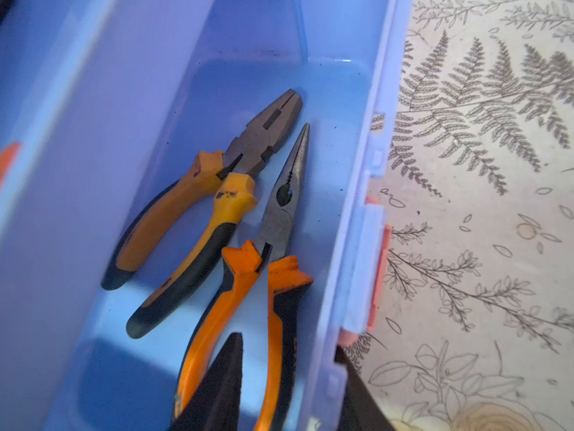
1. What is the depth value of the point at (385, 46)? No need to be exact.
The point at (385, 46) is at a depth of 80 millimeters.
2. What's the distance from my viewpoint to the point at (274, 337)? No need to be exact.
The point at (274, 337) appears at a camera distance of 111 millimeters.
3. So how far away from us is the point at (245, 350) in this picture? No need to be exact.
The camera sees the point at (245, 350) at a depth of 127 millimeters.
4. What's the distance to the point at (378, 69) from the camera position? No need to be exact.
The picture puts the point at (378, 69) at a depth of 77 millimeters.
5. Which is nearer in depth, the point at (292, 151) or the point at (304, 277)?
In the comparison between the point at (292, 151) and the point at (304, 277), the closer to the camera is the point at (304, 277).
